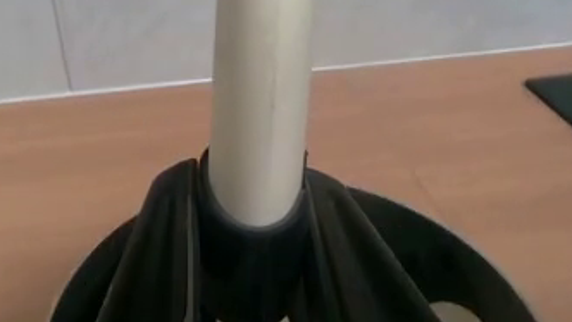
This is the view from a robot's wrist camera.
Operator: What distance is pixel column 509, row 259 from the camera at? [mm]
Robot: 481 millimeters.
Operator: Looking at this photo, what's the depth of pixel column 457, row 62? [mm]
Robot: 776 millimeters.
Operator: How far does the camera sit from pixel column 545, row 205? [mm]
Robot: 547 millimeters.
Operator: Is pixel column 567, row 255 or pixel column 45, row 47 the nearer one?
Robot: Pixel column 567, row 255.
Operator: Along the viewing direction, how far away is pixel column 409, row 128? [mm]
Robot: 631 millimeters.
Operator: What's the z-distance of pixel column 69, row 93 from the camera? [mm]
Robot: 634 millimeters.
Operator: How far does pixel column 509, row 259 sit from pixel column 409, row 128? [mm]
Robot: 196 millimeters.
